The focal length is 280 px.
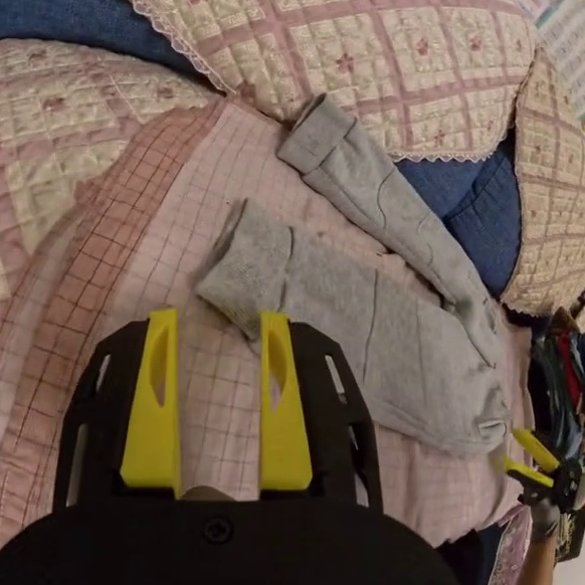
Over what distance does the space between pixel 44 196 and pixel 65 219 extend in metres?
0.052

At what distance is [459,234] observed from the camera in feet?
3.248

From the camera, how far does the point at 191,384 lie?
0.264 metres

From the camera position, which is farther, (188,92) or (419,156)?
(419,156)

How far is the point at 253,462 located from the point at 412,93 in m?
0.790

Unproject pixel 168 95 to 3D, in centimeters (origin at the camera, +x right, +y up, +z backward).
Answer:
(-22.5, 41.0, -46.4)

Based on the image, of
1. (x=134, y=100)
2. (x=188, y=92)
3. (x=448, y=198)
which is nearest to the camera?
(x=134, y=100)

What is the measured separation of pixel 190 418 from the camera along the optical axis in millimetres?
248

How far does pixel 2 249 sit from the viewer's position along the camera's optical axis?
0.197 meters

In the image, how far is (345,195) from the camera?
57.3 centimetres

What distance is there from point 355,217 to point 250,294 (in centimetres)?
33.6

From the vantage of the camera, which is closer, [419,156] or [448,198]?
[419,156]

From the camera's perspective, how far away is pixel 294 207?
49.0 cm

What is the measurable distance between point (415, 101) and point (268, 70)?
351 millimetres

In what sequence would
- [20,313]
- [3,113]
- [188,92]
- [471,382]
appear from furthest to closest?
[471,382] > [188,92] > [3,113] > [20,313]

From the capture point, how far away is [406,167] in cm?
71.4

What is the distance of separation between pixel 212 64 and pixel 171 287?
0.509 m

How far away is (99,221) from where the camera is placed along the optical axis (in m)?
0.268

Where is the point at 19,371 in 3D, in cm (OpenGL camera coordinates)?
(-24.0, -6.9, -16.7)

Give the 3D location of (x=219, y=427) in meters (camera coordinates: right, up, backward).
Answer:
(-0.070, -0.138, -0.262)

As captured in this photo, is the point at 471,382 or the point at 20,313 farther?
the point at 471,382

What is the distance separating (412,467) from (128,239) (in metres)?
0.558

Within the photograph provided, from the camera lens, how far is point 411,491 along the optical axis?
1.331 ft
